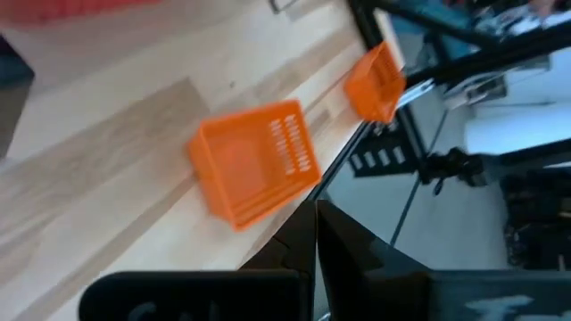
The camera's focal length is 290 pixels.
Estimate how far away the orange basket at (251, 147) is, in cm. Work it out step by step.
Physical size ≈ 14.7 cm
Edges: (200, 182), (312, 147)
Size in the image = sqrt((312 - 200)^2 + (182 - 147)^2) = 117 px
Distance from the camera = focal length * physical size / size in the image = 290 * 14.7 / 117 = 36.4 cm
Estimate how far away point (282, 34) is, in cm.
45.8
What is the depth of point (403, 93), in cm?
63.9
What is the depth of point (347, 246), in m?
0.07
